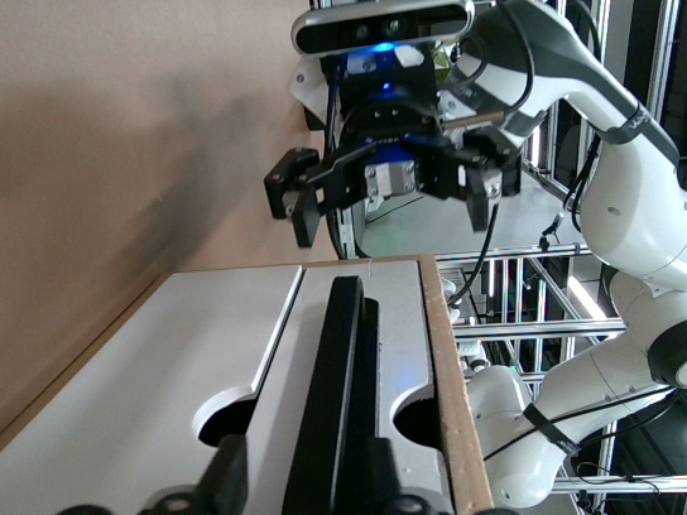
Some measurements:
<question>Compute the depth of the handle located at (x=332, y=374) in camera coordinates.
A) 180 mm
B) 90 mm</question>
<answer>A)</answer>
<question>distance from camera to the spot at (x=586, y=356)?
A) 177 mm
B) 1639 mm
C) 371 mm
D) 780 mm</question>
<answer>D)</answer>
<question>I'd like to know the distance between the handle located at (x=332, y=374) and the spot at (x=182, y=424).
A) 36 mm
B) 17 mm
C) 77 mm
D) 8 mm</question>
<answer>C)</answer>
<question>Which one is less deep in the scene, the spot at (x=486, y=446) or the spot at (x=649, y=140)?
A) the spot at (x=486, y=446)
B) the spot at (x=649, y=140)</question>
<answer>B)</answer>
